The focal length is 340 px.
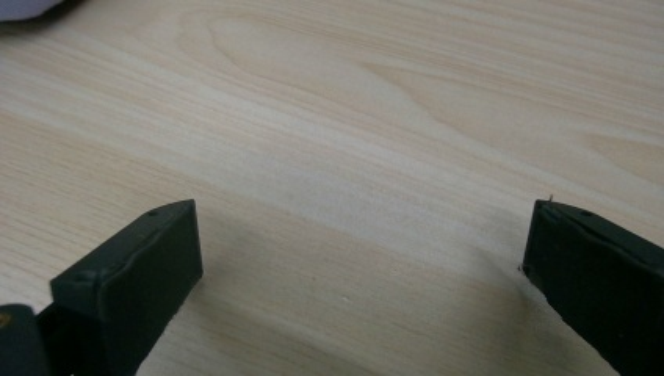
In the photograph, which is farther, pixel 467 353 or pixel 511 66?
pixel 511 66

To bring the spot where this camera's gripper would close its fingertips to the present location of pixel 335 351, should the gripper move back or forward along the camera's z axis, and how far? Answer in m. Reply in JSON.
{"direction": "back", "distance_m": 0.021}

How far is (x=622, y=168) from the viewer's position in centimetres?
11.8

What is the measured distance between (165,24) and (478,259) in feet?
0.51

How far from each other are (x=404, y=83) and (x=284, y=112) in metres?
0.05

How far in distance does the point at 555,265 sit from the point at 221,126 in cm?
10.9

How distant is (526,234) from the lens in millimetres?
107

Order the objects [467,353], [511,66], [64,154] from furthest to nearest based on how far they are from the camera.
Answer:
1. [511,66]
2. [64,154]
3. [467,353]

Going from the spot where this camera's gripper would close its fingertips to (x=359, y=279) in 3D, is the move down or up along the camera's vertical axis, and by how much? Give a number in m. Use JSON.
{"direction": "down", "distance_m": 0.020}

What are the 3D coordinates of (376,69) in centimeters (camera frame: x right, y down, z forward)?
(1.8, -4.7, 13.6)

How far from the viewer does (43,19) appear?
0.15 m

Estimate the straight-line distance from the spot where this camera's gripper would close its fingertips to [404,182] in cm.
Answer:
1.8

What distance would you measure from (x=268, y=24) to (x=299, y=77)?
3.4 centimetres

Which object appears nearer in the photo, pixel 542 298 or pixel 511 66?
pixel 542 298

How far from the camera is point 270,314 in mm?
95

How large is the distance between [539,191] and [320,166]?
0.243 feet

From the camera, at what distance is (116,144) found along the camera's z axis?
0.12 meters

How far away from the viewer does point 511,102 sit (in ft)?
0.43

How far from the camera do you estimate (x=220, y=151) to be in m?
0.12

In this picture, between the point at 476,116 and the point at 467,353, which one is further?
the point at 476,116

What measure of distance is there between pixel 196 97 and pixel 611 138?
15.4cm

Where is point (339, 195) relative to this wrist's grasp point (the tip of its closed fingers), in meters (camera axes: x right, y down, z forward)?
(-0.006, -0.004, -0.001)

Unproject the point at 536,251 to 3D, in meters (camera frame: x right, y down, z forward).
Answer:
(0.049, 0.015, 0.081)

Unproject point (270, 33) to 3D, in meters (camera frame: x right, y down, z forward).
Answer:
(-0.026, -0.065, 0.144)

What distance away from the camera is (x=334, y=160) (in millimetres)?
117

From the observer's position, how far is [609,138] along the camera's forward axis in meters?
0.12

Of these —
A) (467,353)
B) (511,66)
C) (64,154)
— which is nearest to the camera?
(467,353)
